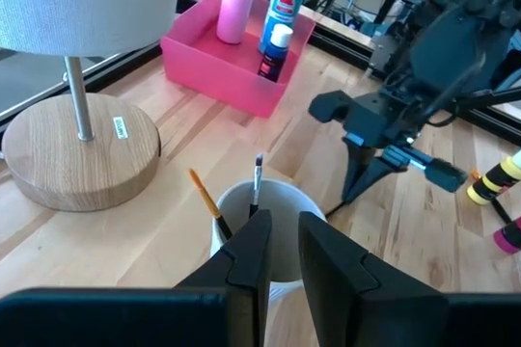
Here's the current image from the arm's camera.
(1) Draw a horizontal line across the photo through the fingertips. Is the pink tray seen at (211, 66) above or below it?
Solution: above
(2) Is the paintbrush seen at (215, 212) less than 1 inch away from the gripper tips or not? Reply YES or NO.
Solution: NO
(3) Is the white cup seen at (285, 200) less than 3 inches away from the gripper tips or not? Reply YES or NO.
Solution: NO
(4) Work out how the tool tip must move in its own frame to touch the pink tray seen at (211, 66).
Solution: left 2.9 inches, up 2.0 inches, forward 13.6 inches
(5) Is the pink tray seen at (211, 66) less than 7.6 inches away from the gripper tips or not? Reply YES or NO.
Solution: NO
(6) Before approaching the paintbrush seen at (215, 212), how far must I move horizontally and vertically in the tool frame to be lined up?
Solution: left 1.4 inches, down 1.3 inches
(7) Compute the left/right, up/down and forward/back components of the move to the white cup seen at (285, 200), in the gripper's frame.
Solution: right 0.4 inches, down 1.8 inches, forward 5.0 inches
